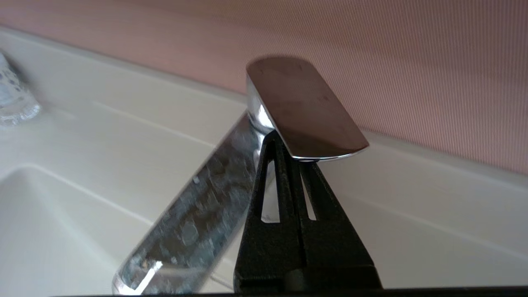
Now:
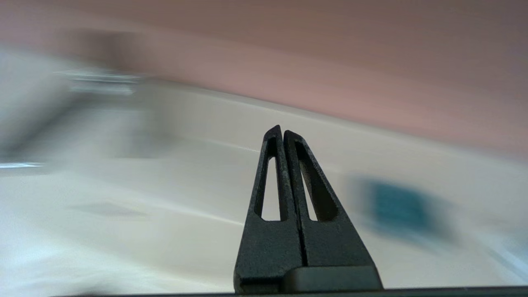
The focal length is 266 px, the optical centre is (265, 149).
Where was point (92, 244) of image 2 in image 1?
out of view
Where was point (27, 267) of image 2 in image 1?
out of view
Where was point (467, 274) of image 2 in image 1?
out of view
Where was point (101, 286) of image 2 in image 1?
out of view
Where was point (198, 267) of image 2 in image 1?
out of view
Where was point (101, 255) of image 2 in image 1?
out of view
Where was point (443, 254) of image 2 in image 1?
out of view
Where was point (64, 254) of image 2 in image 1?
out of view
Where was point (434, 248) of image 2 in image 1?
out of view
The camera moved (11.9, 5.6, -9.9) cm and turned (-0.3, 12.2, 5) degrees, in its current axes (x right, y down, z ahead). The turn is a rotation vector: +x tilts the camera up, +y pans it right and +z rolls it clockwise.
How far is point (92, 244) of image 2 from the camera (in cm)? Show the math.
Same point in image 1: out of view, so can't triangulate
Depth ≈ 34.5 cm
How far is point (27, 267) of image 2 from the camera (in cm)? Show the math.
Same point in image 1: out of view, so can't triangulate
Depth ≈ 34.9 cm
